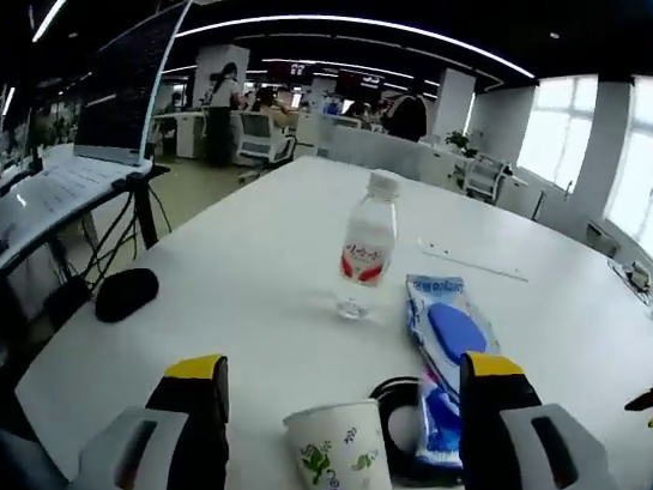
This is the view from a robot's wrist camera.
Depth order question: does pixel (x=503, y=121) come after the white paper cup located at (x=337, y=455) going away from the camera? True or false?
True.
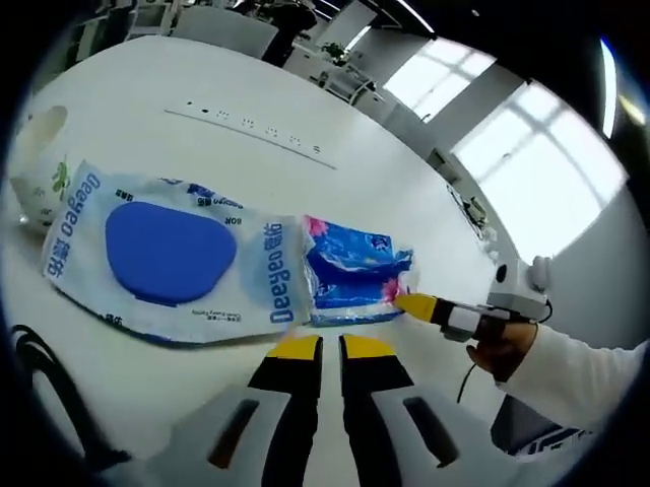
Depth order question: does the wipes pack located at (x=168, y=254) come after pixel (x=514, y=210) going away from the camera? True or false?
False.
